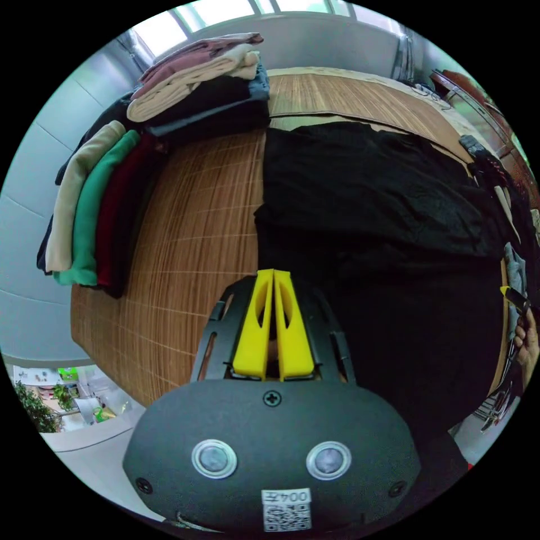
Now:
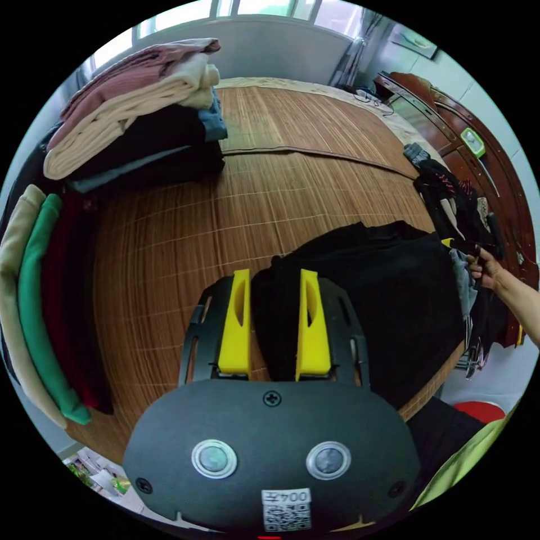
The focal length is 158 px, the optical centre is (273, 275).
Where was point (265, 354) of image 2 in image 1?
[262, 255]
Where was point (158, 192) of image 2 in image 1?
[216, 140]
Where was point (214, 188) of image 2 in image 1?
[260, 136]
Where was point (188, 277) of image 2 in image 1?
[222, 189]
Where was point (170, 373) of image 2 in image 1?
[178, 263]
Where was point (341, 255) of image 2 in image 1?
[365, 184]
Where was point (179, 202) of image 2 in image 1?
[231, 145]
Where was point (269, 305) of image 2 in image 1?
[278, 207]
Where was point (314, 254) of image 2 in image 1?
[335, 179]
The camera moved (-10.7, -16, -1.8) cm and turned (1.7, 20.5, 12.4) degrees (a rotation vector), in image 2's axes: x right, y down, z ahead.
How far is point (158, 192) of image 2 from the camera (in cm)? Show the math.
Same point in image 1: (216, 140)
Lens distortion: too large to triangulate
Depth ≈ 32.0 cm
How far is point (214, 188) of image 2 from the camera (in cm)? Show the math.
Same point in image 1: (260, 136)
Lens distortion: too large to triangulate
Depth ≈ 34.4 cm
